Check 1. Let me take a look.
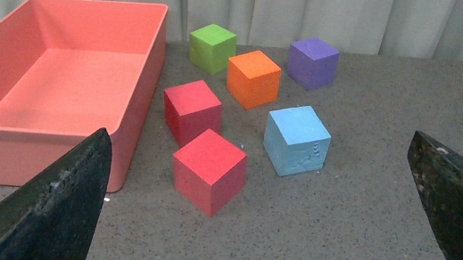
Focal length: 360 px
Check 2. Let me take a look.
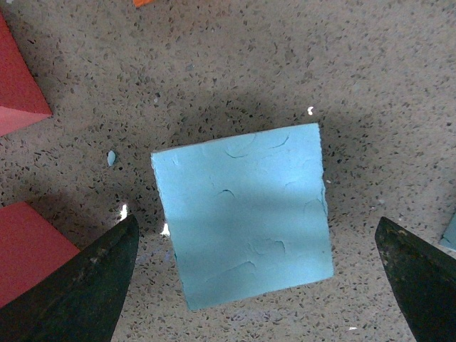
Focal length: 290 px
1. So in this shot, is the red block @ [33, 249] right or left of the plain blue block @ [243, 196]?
Left.
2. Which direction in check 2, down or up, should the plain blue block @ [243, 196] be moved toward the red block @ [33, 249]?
Down.
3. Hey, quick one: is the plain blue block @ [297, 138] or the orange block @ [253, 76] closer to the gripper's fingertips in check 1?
The plain blue block.
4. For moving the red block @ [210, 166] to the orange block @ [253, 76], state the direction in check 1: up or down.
Up.
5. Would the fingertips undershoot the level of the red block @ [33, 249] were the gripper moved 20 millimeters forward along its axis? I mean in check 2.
No.
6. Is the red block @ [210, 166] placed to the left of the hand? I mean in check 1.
Yes.
